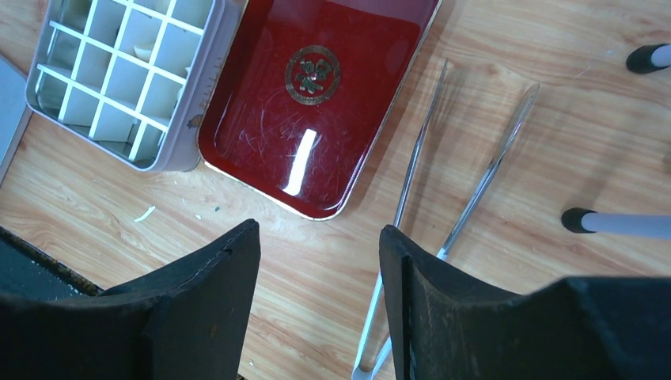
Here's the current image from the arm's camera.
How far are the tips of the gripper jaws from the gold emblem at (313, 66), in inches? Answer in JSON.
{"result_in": 8.5}

